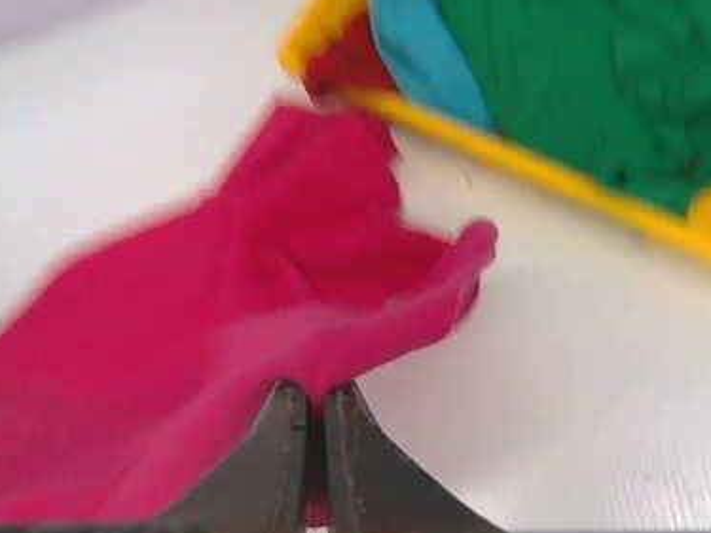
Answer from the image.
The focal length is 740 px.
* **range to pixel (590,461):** 479 millimetres
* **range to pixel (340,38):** 586 millimetres
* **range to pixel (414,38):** 542 millimetres
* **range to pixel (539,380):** 505 millimetres
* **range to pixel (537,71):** 521 millimetres
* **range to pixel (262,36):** 692 millimetres
